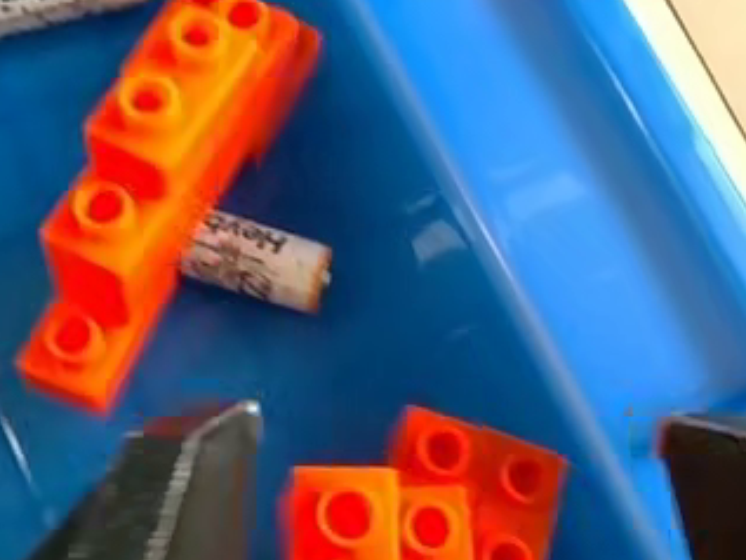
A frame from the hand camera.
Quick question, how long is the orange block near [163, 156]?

Approximately 83 mm.

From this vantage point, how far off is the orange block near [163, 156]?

I'd estimate 157 mm.

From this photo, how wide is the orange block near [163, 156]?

23 mm wide.

